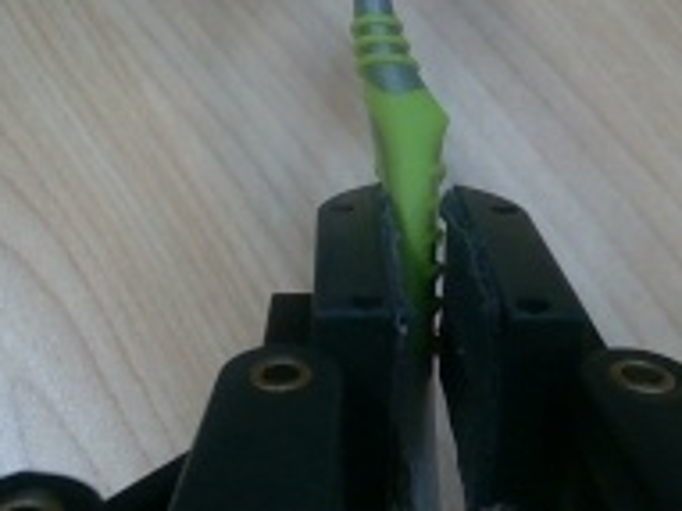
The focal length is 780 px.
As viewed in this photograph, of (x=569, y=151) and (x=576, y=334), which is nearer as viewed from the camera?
(x=576, y=334)

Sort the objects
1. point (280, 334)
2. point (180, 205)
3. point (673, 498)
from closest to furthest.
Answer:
point (673, 498)
point (280, 334)
point (180, 205)

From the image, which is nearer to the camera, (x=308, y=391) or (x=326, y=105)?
(x=308, y=391)

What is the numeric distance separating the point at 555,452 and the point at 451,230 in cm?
2.8

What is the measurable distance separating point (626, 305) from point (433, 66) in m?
0.06

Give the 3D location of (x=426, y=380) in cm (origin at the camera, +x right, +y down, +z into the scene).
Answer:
(1.0, 1.4, 9.0)

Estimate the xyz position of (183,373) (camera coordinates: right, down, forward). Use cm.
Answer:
(-2.8, 2.1, 13.8)

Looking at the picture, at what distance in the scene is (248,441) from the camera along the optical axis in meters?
0.06

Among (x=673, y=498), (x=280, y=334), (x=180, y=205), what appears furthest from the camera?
(x=180, y=205)

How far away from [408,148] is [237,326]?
0.06 meters

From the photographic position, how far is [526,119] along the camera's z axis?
16.2 cm

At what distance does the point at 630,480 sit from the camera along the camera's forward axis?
6.1cm

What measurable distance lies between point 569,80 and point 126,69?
0.09 meters

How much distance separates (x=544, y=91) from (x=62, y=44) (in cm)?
10.2

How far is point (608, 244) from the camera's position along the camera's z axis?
0.503 ft

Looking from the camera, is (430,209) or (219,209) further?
(219,209)

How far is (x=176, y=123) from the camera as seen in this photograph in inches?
6.10

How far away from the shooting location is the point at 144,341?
0.14 metres

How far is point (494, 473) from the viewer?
0.257 feet

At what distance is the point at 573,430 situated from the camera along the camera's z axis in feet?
0.24

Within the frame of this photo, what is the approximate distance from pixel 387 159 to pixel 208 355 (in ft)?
0.21

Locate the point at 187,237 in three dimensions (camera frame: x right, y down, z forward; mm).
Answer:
(-29, -4, 147)

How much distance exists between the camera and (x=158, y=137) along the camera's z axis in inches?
6.05
